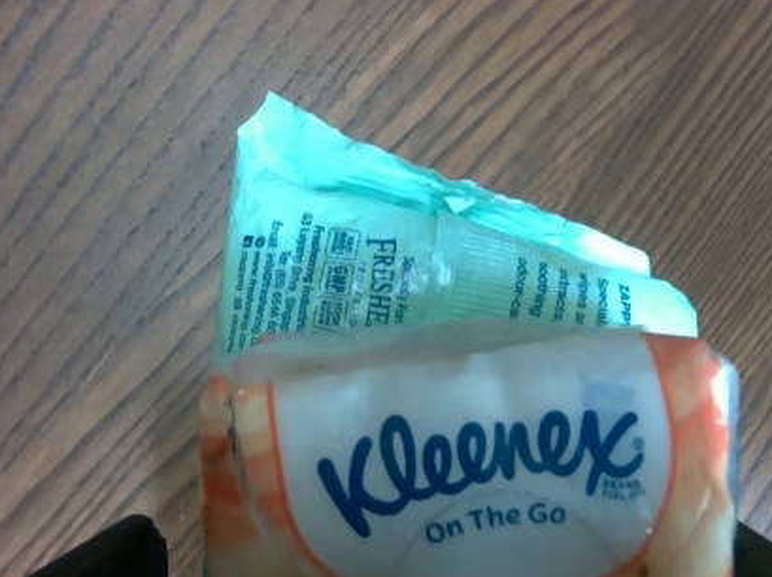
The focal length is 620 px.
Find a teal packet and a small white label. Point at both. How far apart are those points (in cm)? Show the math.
Teal packet: at (370, 244), depth ≈ 8.4 cm
Small white label: at (480, 464), depth ≈ 5.8 cm
Gap across the image ≈ 2.7 cm
Depth gap = 8.4 − 5.8 = 2.6 cm
Total distance = √(gap across the image² + depth gap²) = √(2.7² + 2.6²) = 3.7 cm
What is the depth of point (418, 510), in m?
0.058
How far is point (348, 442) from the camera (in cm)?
5.8
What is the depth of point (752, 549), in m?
0.077
